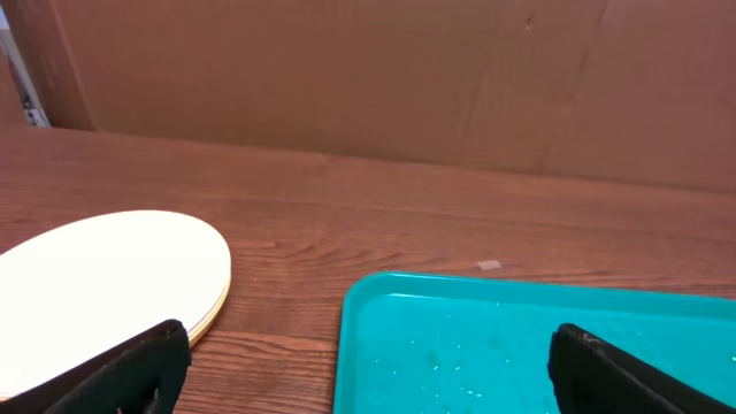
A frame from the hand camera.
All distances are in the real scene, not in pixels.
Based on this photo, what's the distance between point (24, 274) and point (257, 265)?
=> approx 7.3 in
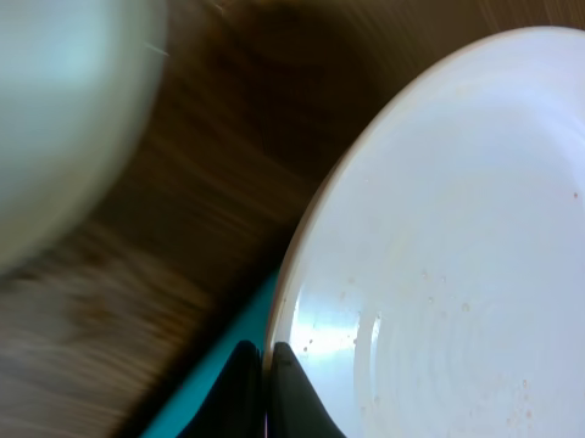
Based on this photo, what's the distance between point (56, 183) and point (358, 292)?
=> approx 4.6 in
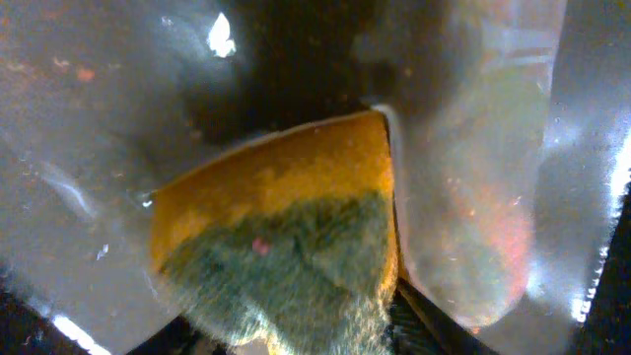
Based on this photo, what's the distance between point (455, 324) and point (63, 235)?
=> approx 3.9 in
